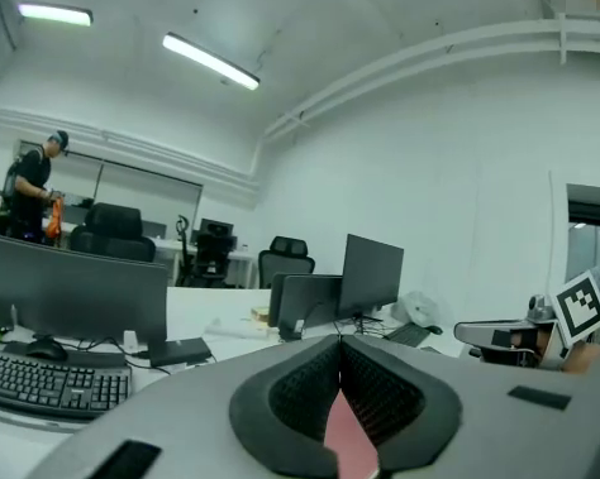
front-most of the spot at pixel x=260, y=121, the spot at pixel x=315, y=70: spot at pixel x=315, y=70
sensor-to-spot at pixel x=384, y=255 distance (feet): 3.2
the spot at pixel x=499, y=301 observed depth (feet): 2.4
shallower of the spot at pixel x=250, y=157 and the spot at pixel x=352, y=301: spot at pixel x=352, y=301
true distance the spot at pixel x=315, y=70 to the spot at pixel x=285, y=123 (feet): 3.0
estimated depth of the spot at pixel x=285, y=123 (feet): 9.1
